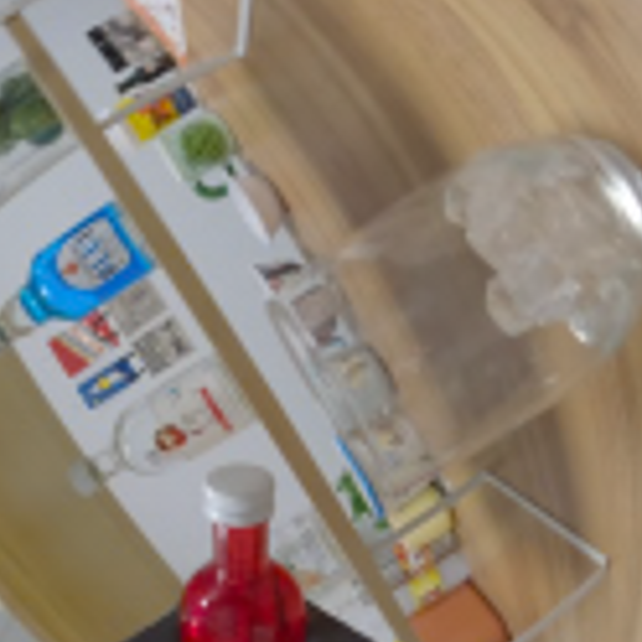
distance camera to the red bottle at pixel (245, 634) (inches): 3
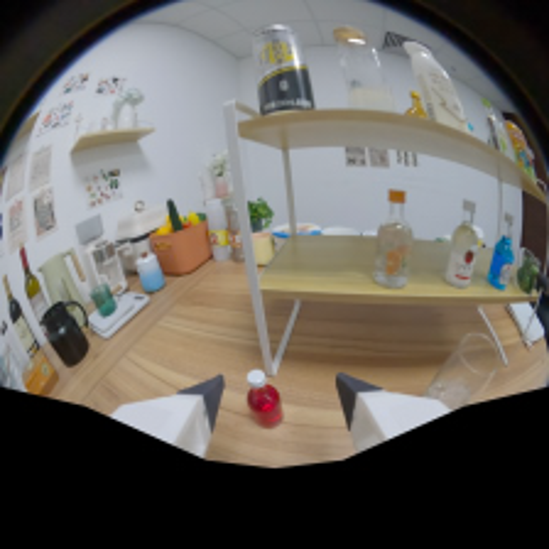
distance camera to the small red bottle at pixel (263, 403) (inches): 8
